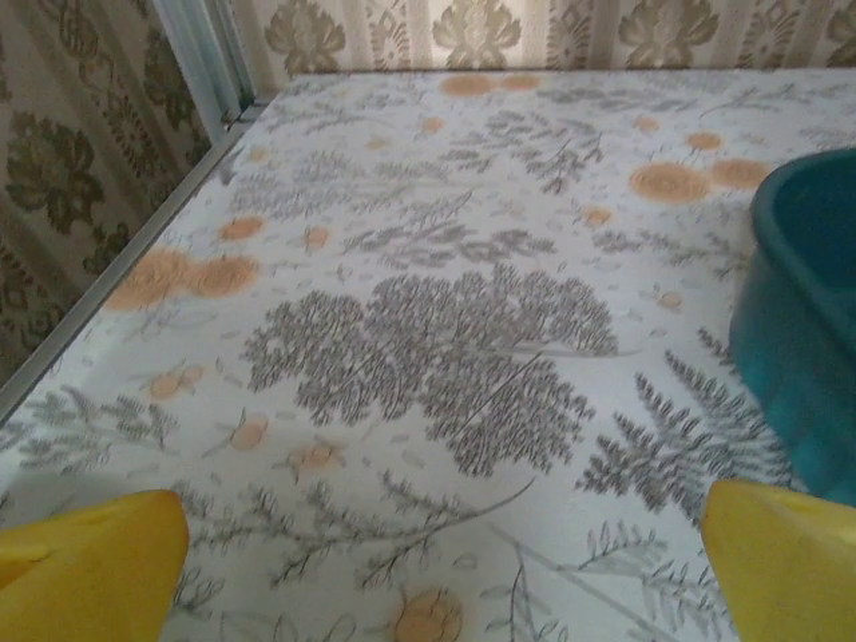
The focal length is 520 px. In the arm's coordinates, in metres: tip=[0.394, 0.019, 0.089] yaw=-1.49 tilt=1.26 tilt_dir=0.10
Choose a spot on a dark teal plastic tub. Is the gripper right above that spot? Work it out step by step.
Dark teal plastic tub: pixel (795, 314)
Going straight down, the gripper lands at: (458, 633)
Offset right in the image: about 0.097 m
Offset up in the image: about 0.059 m
Image right, in the arm's axes = (cos(yaw), sin(yaw)) = (cos(-1.49), sin(-1.49)) = (0.081, -0.997)
Image up, in the arm's axes = (-sin(yaw), cos(yaw)) = (0.997, 0.081)
Move = offset right * image right + offset up * image up = 0.097 * (0.081, -0.997) + 0.059 * (0.997, 0.081) = (0.067, -0.092) m
Target = tip + move = (0.394, 0.019) + (0.067, -0.092) = (0.461, -0.073) m
Length of the move = sqrt(0.067^2 + (-0.092)^2) = 0.114 m
Lined up (within 0.02 m)? 0.114 >= 0.02, so no
